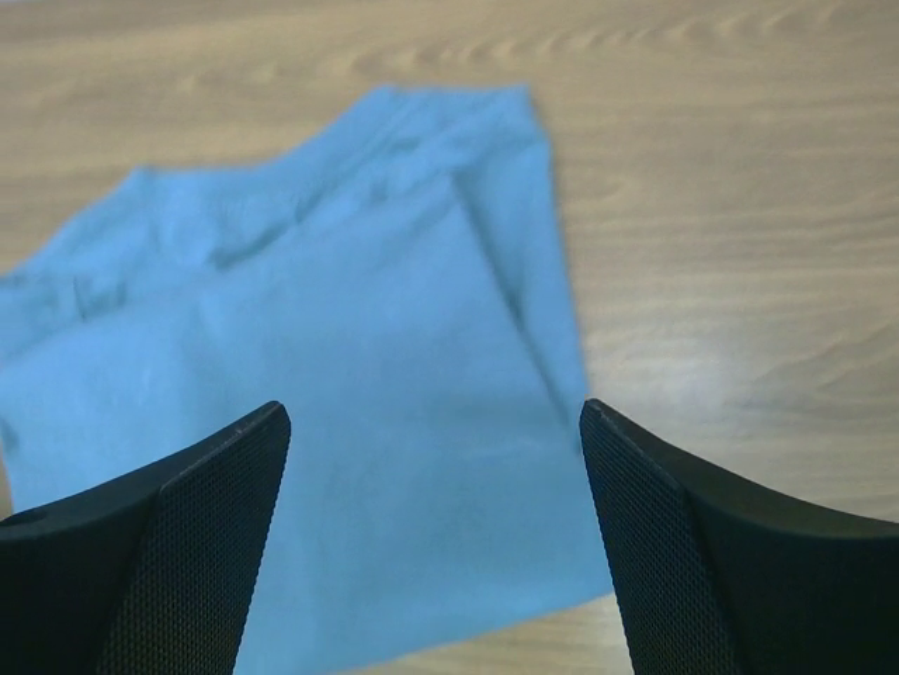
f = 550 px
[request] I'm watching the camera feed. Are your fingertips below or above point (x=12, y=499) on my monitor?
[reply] above
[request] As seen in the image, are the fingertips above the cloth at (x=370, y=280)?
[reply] no
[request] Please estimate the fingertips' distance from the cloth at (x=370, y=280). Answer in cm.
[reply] 11.9
